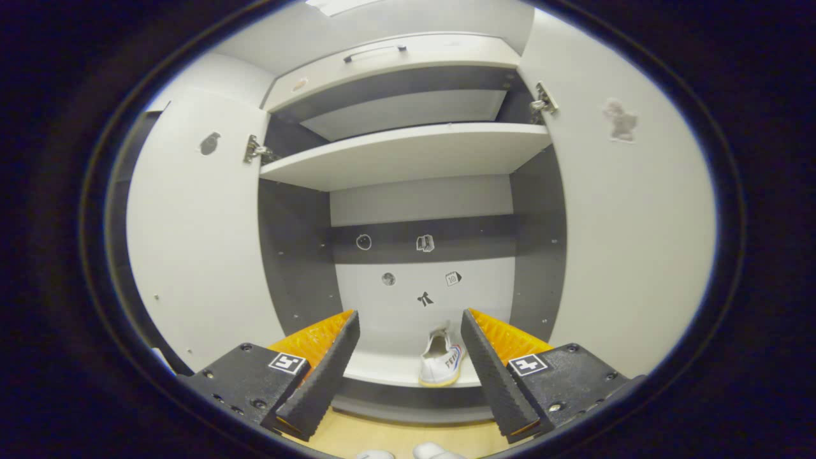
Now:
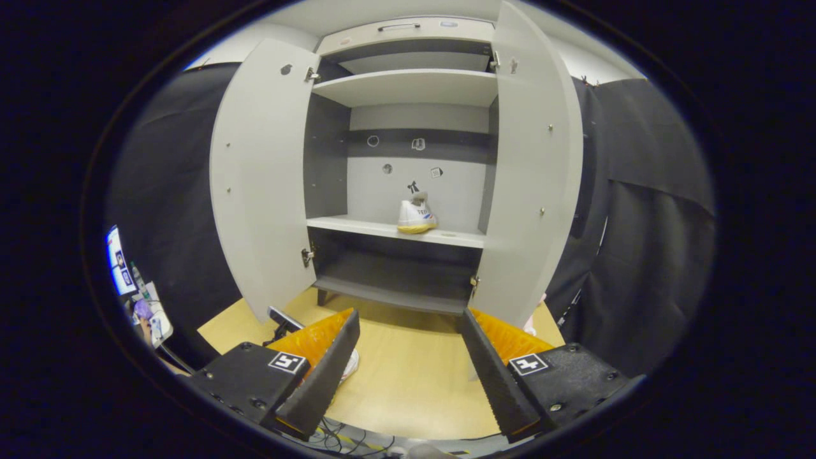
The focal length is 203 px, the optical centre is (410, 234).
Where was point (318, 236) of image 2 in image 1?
hidden
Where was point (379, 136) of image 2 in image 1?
[371, 234]
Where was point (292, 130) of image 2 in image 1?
[241, 253]
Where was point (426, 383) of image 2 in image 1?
out of view
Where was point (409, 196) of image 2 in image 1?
[422, 310]
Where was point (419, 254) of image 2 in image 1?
hidden
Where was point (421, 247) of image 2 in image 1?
hidden
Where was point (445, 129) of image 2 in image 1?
[458, 217]
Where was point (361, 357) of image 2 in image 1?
out of view
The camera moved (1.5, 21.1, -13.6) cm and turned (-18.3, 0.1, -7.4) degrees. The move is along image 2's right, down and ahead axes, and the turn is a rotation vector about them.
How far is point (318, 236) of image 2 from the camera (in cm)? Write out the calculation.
In image 1: hidden, so can't triangulate
Depth by eye ≈ 56.5 cm
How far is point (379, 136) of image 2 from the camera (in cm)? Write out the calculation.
In image 1: (371, 234)
Lens distortion: too large to triangulate
Depth by eye ≈ 63.0 cm
